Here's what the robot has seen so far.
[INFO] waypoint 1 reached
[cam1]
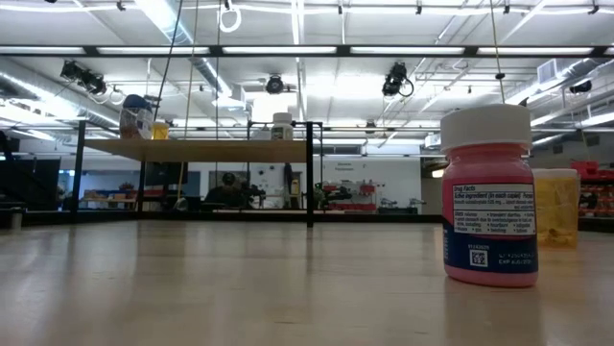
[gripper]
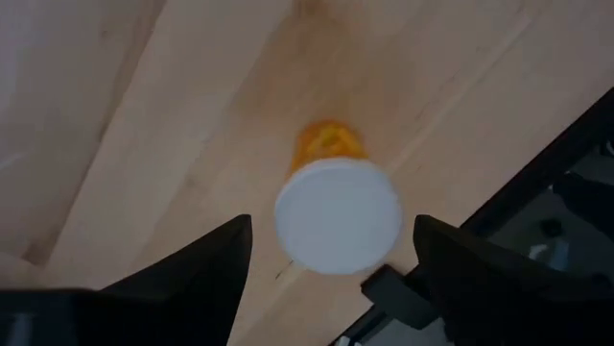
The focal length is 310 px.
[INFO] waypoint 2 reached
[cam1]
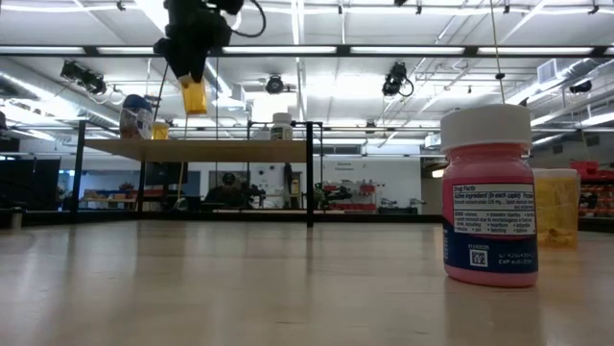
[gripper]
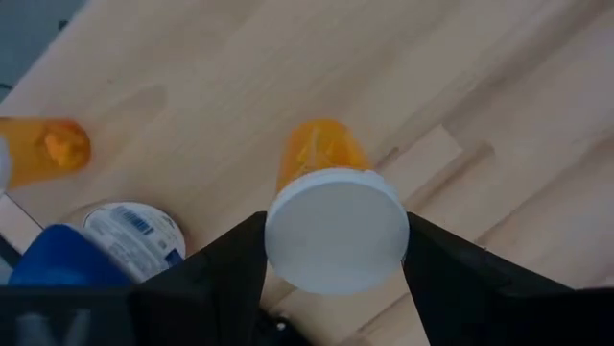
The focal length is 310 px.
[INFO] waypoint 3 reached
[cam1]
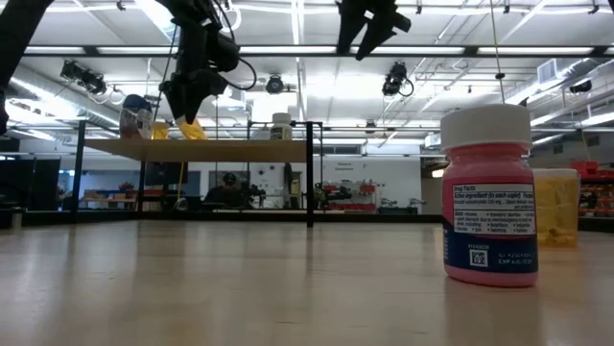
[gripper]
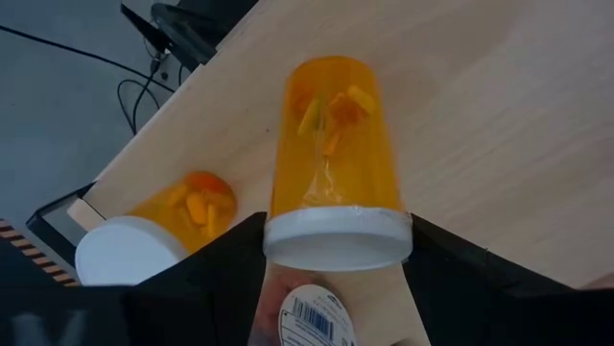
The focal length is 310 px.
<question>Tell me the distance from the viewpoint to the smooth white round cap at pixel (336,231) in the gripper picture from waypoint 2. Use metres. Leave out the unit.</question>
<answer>0.091</answer>
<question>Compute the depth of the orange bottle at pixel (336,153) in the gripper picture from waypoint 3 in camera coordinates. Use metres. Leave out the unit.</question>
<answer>0.092</answer>
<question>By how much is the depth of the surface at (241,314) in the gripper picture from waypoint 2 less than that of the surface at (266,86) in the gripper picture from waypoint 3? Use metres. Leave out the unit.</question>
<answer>0.074</answer>
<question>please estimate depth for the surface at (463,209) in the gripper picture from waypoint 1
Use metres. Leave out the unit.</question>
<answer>0.188</answer>
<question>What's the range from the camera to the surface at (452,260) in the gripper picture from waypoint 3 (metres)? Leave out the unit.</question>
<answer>0.074</answer>
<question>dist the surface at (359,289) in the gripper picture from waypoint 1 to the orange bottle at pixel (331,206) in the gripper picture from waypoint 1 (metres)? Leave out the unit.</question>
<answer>0.128</answer>
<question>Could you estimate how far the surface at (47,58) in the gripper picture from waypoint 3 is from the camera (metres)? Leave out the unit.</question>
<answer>1.196</answer>
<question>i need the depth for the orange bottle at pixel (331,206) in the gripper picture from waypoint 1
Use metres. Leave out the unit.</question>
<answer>0.109</answer>
